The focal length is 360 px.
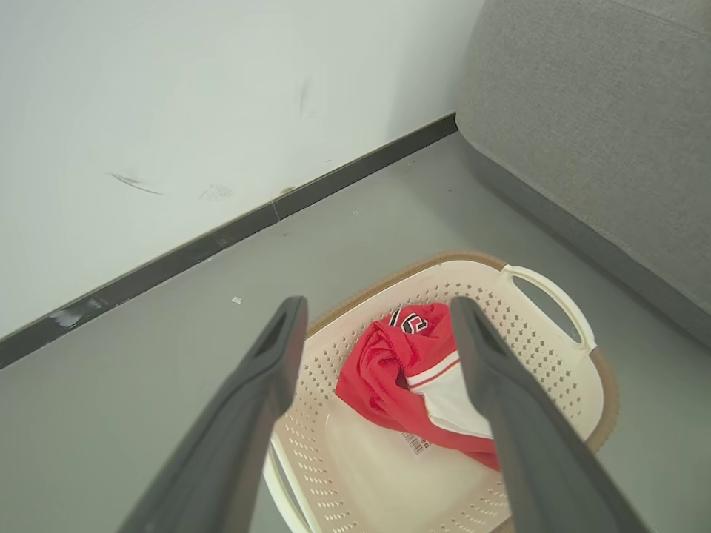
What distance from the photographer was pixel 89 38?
35.3cm

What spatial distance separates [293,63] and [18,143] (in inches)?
12.42

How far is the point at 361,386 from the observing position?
35.6 cm

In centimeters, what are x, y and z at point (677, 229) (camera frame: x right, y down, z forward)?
(32.1, -3.6, 32.7)

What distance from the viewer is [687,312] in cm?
37.9

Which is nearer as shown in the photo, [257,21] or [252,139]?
[257,21]

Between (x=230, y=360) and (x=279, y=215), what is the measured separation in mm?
254

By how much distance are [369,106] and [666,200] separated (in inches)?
16.85

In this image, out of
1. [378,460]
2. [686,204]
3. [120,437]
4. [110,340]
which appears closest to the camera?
[686,204]

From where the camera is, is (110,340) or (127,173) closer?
(127,173)

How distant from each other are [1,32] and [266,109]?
0.27 metres

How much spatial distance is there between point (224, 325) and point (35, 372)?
0.27m

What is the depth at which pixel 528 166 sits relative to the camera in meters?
0.46

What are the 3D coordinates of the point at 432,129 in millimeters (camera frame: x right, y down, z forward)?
(150, -268, 689)

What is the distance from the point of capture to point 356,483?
39.0cm

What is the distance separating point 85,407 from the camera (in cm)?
48.7

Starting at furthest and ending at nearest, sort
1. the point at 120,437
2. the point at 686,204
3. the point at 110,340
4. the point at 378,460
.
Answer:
1. the point at 110,340
2. the point at 120,437
3. the point at 378,460
4. the point at 686,204

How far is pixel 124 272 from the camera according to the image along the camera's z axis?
1.815ft

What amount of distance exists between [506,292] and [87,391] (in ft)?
1.80

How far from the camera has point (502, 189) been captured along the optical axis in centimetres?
56.4

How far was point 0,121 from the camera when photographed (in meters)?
0.36

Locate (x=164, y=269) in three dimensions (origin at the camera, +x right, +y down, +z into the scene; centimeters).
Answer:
(-29.5, 0.4, 58.1)

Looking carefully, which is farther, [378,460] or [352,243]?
[352,243]
